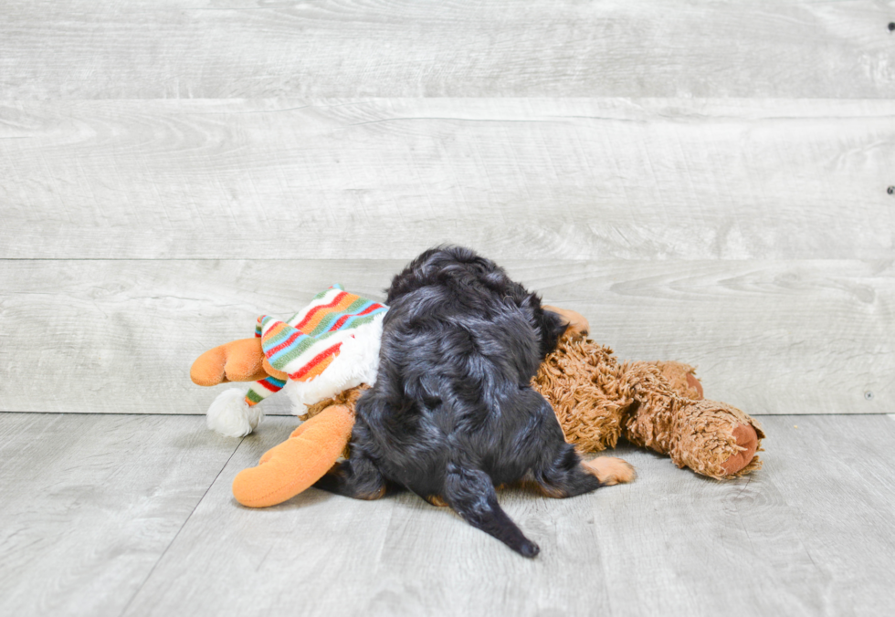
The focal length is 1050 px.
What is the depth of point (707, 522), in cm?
72.1
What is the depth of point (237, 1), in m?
0.88
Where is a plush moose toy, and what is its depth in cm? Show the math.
Pixel: (564, 381)
Edges: (194, 381), (756, 423)
Span in the image = √((756 − 194)² + (423 − 381)²) = 564 px
Actual span ≈ 43.0 cm
Depth = focal length × actual span ÷ span in the image = 1050 × 43.0 ÷ 564 = 80.1 cm
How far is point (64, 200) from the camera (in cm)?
90.5
